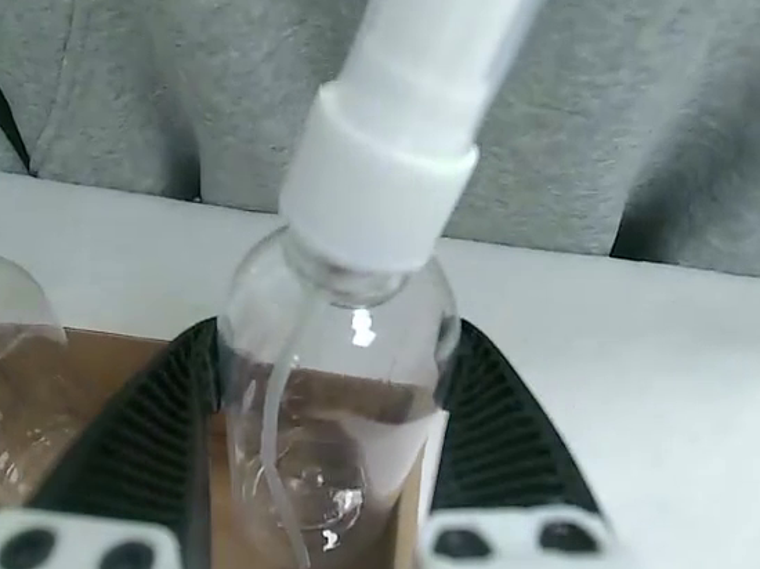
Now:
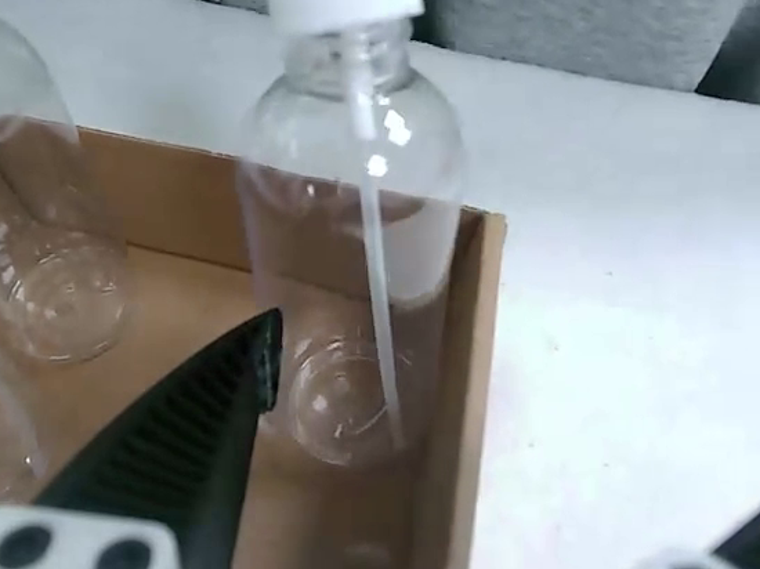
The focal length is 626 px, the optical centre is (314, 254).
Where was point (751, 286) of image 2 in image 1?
[673, 429]
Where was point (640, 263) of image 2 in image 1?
[573, 413]
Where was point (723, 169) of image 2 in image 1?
[639, 322]
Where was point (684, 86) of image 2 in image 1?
[599, 251]
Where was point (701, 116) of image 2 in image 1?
[615, 276]
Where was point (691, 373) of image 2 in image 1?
[625, 515]
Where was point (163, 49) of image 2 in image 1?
[153, 244]
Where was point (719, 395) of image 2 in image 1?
[652, 534]
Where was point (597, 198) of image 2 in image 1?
[531, 355]
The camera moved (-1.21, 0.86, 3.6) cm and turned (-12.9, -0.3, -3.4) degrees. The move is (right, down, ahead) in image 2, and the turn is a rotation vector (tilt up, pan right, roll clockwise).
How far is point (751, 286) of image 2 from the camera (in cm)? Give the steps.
Same point in image 1: (673, 429)
Lens distortion: small
With the camera's turn undone = (673, 429) rotated by (12.9, 0.3, 3.4) degrees = (657, 304)
Shift in x = 657 − 751 = -94 px
Pixels from centre = 657 − 314 = 343 px
Depth = (focal length × move right − pixels from centre × move ahead) ÷ shift = (626 × (-1.21) − 343 × 3.6) ÷ (-94) = (-757.46 − 1234.8) ÷ (-94) = -1992.26 ÷ (-94) = 21.2 cm
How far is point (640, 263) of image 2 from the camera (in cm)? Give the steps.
Same point in image 1: (573, 413)
Lens distortion: small
With the camera's turn undone = (573, 413) rotated by (12.9, 0.3, 3.4) degrees = (563, 284)
Shift in x = 563 − 640 = -77 px
Pixels from centre = 563 − 314 = 249 px
Depth = (focal length × move right − pixels from centre × move ahead) ÷ shift = (626 × (-1.21) − 249 × 3.6) ÷ (-77) = (-757.46 − 896.4) ÷ (-77) = -1653.86 ÷ (-77) = 21.5 cm
